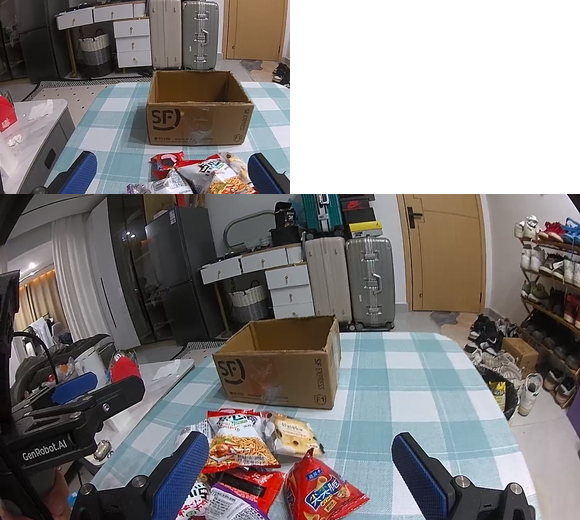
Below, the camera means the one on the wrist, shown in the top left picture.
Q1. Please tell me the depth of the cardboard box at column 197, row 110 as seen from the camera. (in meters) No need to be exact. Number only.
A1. 0.34

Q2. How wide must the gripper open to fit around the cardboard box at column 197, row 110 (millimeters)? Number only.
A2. 209

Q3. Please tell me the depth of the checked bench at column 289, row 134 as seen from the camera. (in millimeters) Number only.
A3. 392

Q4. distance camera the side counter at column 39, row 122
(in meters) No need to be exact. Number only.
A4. 0.61

